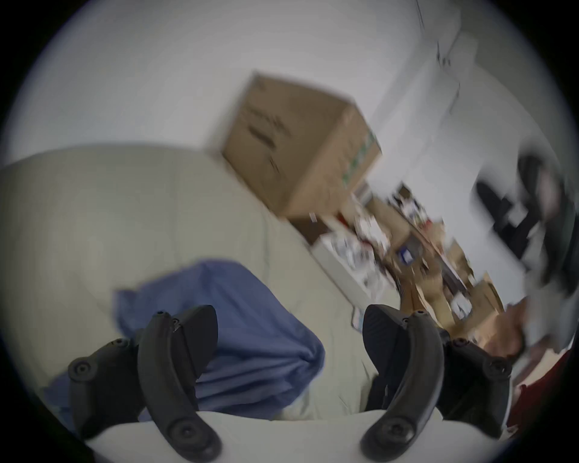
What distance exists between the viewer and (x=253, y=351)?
0.743ft

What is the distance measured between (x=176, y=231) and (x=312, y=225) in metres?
0.573

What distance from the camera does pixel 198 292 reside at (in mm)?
262

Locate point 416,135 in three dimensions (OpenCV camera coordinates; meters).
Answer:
(2.092, -1.598, 2.011)

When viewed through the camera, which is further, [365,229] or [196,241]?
[365,229]

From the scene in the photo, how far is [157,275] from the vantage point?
248 mm

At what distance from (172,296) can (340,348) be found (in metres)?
0.384

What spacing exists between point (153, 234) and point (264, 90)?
784mm

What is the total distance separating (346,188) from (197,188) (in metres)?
0.673

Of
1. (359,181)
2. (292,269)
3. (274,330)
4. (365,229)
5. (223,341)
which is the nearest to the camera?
(223,341)

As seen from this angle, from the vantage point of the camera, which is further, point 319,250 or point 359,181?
point 359,181

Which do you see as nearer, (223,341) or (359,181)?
(223,341)

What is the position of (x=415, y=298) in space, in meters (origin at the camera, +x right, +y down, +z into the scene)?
(0.855, 0.452, 0.908)

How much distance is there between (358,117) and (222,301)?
2.150 ft

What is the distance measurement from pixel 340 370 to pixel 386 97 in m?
2.425

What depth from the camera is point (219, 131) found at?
30.87 inches

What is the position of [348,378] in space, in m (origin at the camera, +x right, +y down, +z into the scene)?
(0.135, 0.334, 0.282)

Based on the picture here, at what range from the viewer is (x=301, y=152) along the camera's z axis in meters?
0.569

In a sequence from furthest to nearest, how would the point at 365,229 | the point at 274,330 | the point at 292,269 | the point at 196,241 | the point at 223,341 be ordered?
the point at 365,229, the point at 292,269, the point at 196,241, the point at 274,330, the point at 223,341

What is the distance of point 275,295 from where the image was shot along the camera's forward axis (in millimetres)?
378

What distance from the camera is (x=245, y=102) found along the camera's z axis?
72.1 cm

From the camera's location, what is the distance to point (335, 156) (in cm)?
55.9

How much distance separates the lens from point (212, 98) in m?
0.612
